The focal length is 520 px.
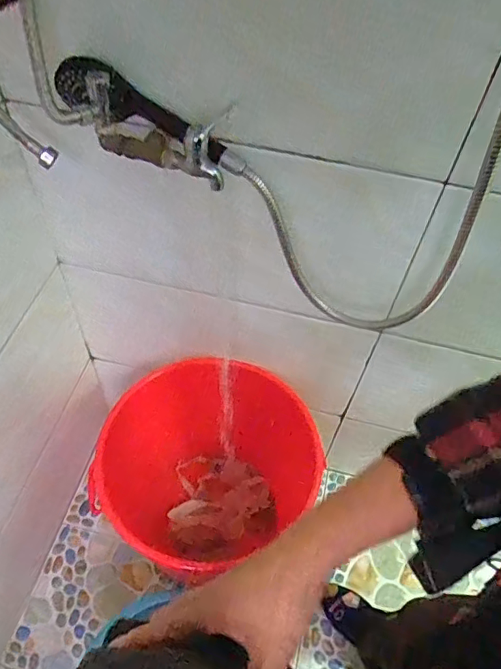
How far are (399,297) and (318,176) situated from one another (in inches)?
10.19

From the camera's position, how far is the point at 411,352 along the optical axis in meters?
0.928

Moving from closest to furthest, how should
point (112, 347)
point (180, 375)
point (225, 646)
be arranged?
point (225, 646) → point (180, 375) → point (112, 347)

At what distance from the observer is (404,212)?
0.709 meters

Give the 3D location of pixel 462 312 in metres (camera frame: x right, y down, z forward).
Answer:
(0.341, -0.036, 0.839)

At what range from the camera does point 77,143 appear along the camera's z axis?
739 millimetres

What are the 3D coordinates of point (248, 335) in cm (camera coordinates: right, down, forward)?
(-0.4, 0.2, 102.4)

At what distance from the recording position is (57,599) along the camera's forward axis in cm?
112.5

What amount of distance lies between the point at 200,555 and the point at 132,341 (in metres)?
0.533

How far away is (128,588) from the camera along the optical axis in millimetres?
1165

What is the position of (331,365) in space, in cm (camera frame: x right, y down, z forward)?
(16.2, 6.2, 103.5)

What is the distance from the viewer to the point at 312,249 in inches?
31.50

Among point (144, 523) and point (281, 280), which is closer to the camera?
point (281, 280)

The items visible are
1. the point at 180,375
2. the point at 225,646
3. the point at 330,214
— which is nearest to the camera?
the point at 225,646

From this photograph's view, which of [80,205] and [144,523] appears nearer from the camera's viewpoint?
[80,205]

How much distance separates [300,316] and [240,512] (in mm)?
558

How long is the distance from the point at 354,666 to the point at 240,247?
3.022ft

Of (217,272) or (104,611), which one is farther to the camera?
(104,611)

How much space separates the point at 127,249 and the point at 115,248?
2.3cm

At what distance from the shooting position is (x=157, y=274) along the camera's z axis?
36.62 inches

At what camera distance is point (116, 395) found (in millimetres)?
1259

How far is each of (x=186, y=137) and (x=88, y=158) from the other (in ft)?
0.672

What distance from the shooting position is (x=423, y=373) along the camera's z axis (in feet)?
3.185
